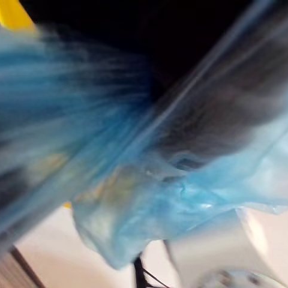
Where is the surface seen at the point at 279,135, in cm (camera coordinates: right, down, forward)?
(10.2, -0.7, 12.8)

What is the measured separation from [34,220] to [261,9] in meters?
0.18

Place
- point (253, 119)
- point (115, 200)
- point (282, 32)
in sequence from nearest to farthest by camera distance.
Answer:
point (282, 32) → point (253, 119) → point (115, 200)

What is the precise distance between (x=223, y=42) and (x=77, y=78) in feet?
0.26

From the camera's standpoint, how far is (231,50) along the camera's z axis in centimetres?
8.7

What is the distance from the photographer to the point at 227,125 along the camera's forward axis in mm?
102

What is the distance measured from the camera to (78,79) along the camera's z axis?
0.352 ft

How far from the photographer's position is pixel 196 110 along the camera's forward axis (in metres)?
0.10

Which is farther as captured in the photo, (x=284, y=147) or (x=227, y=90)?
(x=284, y=147)

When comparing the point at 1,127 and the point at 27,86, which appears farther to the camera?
the point at 1,127

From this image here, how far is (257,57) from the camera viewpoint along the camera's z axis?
89mm

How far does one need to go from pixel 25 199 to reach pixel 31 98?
4.9cm

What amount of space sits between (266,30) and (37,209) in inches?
6.06

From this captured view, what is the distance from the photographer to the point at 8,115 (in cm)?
9.8

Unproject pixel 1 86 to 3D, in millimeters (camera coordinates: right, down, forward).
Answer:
(-60, -24, 84)

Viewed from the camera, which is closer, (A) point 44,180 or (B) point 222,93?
(B) point 222,93

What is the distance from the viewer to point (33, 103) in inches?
3.79

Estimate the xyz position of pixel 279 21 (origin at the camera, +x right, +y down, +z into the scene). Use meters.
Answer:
(0.065, -0.059, 0.082)

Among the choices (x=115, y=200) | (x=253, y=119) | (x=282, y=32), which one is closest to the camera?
(x=282, y=32)

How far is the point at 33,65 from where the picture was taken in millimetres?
91

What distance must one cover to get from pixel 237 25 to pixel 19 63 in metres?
0.10

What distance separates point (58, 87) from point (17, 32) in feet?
0.10

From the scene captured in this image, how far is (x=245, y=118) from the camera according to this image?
0.10 metres
